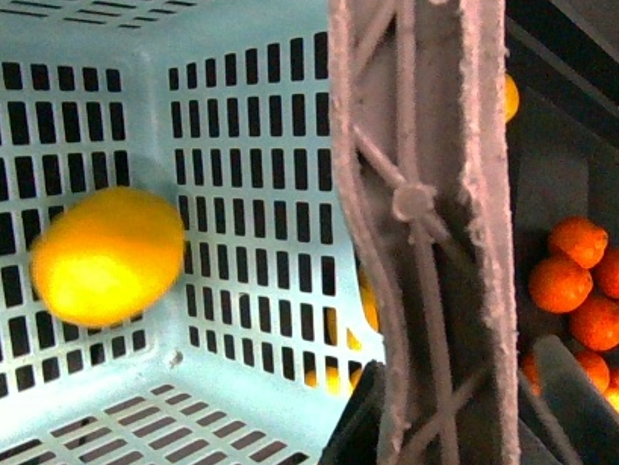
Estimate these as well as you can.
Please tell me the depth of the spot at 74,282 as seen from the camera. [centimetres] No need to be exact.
About 29 centimetres from the camera.
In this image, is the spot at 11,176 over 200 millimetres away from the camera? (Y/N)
Y
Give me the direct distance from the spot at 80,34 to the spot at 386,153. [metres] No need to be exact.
It comes to 0.29 metres.
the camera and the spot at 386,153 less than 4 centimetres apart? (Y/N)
N
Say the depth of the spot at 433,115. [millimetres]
Around 67 millimetres.
